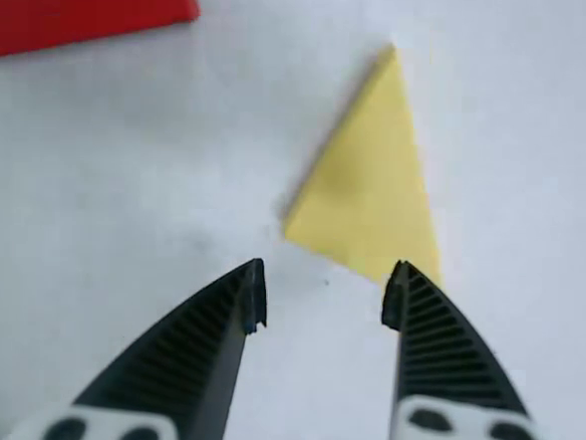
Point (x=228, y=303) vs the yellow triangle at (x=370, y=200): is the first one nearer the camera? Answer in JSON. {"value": true}
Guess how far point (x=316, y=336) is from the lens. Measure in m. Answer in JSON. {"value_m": 0.181}
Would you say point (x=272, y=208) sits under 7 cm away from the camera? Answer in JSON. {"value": false}
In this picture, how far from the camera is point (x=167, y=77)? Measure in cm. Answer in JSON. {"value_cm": 13.8}
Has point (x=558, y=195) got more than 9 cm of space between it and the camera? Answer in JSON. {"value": true}
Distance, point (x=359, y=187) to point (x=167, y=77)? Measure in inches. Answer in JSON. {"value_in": 2.7}
